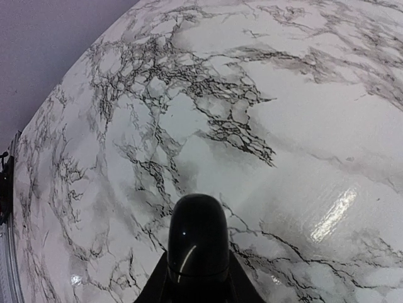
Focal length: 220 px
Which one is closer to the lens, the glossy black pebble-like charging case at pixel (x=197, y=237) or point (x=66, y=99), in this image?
the glossy black pebble-like charging case at pixel (x=197, y=237)
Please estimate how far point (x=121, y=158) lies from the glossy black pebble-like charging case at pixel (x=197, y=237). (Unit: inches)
about 6.6 inches
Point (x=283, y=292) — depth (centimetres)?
about 10.5 centimetres
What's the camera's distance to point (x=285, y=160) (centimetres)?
about 14.2 centimetres
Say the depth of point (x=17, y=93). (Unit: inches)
about 18.4 inches
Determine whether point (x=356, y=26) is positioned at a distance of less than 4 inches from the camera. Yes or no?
no
